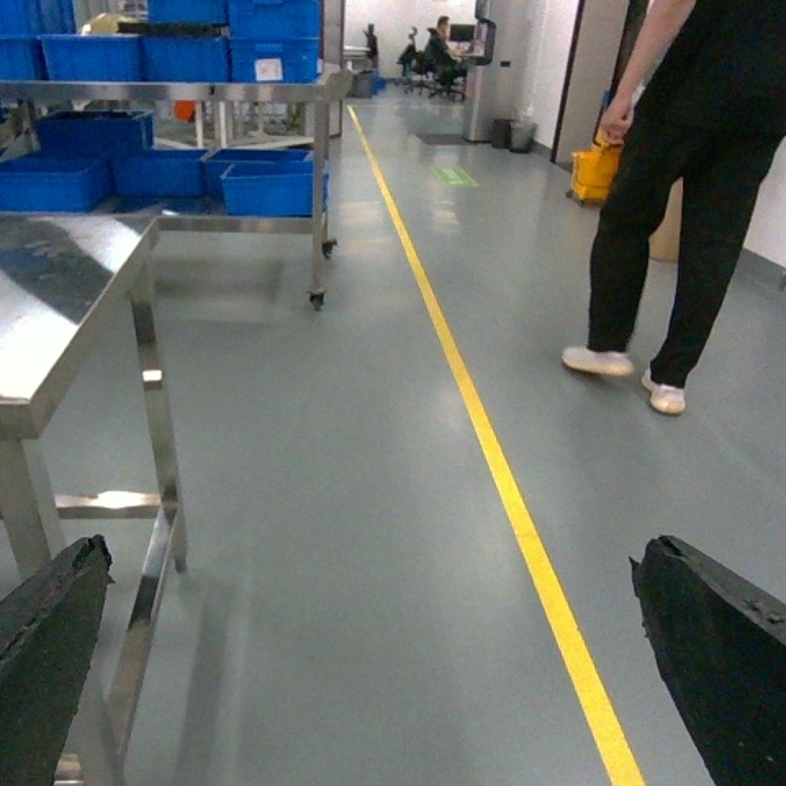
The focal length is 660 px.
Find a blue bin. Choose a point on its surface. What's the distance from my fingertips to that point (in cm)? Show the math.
Where the fingertips would meet: at (370, 555), depth ≈ 10.1 cm
Blue bin: at (107, 49), depth ≈ 244.6 cm
Forward = object depth - fingertip depth = 244.6 - 10.1 = 234.5 cm
Right of the fingertips ≈ -77.0 cm
Down from the fingertips ≈ -135.5 cm
Total distance = √(forward² + right² + down²) = √(234.5² + (-77.0)² + (-135.5)²) = 281.6 cm
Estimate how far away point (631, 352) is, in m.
2.52
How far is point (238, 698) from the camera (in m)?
1.21
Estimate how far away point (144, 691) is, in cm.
121.6
